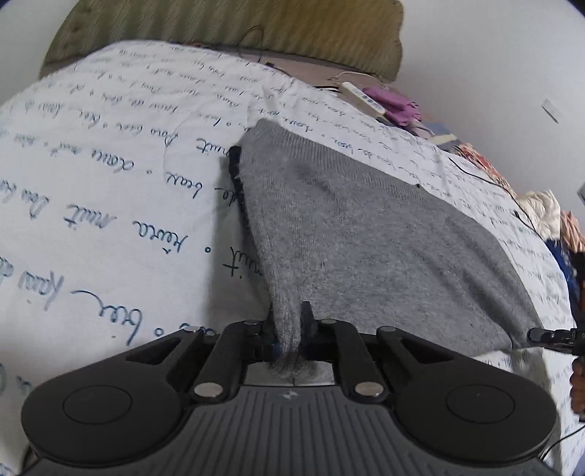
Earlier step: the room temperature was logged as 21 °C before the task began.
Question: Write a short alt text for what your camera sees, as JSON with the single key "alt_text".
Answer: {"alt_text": "A dark grey cloth spread on a white patterned bed sheet, with black gripper fingers in the foreground."}

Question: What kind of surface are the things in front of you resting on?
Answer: A bed with a patterned white sheet

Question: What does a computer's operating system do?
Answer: It manages the computer's hardware and lets other programs run on it.

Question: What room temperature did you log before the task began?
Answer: The logged room temperature was 21 °C.

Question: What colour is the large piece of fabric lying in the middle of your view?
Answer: It is dark grey.

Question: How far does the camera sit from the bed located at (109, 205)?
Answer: The range from the camera to the bed located at (109, 205) is 172 millimeters.

